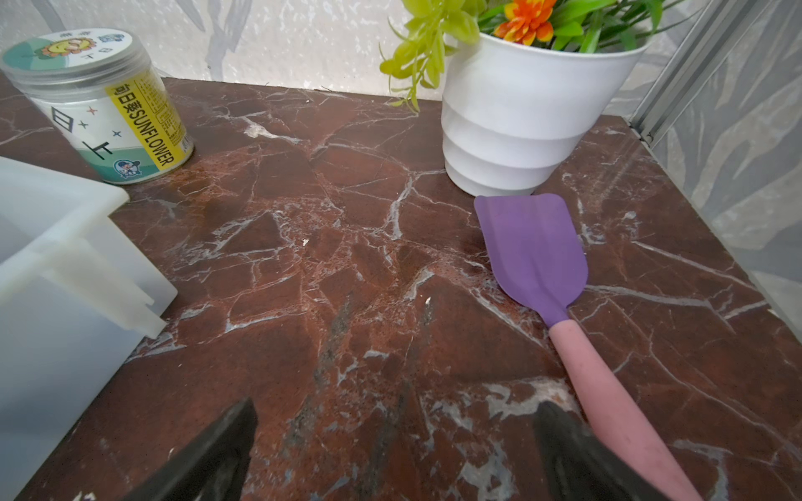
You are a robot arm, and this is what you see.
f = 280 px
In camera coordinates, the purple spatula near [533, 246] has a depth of 20.6 cm.
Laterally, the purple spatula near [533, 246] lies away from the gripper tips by 10.2 cm to the right.
